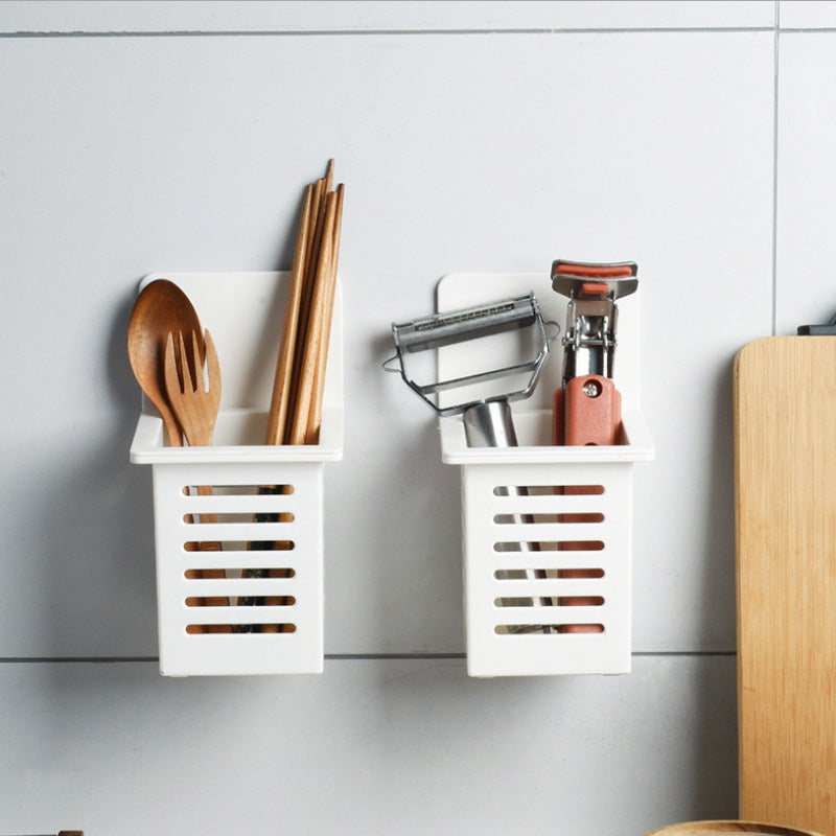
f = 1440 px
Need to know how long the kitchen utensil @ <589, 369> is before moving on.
Approximately 16.9 cm
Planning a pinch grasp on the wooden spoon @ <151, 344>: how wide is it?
Approximately 3.5 cm
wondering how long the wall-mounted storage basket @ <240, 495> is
Approximately 18.1 cm
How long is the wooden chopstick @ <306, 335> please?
Approximately 22.3 cm
